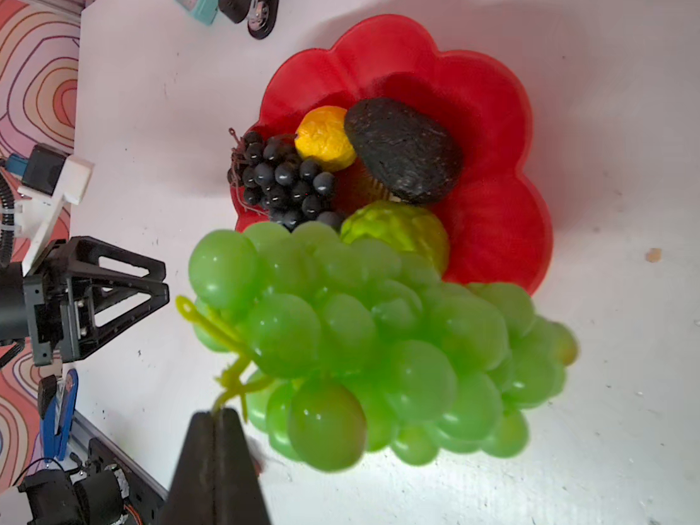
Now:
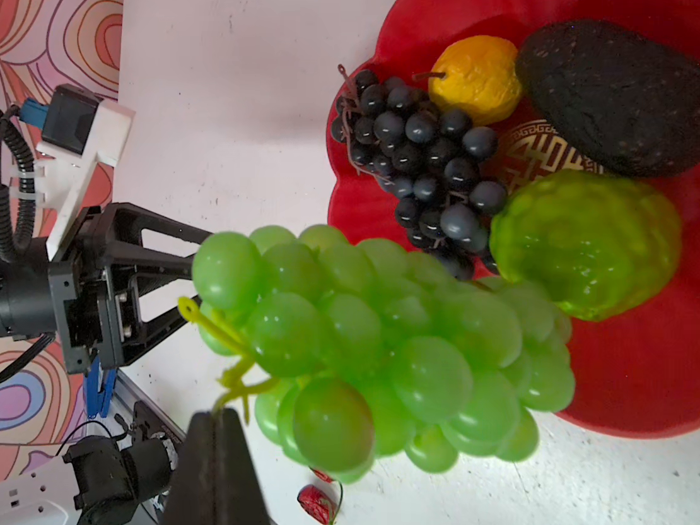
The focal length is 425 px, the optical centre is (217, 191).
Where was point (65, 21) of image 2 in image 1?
[25, 87]
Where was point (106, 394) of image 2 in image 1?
[63, 436]
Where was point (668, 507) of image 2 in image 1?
hidden
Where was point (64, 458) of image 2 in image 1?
[19, 488]
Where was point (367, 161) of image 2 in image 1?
[257, 201]
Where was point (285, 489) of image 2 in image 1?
hidden
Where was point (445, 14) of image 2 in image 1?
[305, 89]
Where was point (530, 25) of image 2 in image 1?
[360, 98]
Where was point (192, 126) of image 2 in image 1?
[136, 177]
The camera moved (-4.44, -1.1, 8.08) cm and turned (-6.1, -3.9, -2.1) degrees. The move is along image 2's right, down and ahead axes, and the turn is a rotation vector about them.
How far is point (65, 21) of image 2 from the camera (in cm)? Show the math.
Same point in image 1: (25, 87)
Lens distortion: small, but non-square pixels can throw off triangulation
Depth by eye ≈ 75.0 cm
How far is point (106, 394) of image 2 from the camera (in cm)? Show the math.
Same point in image 1: (63, 436)
Lens distortion: small, but non-square pixels can throw off triangulation
Depth by eye ≈ 72.5 cm
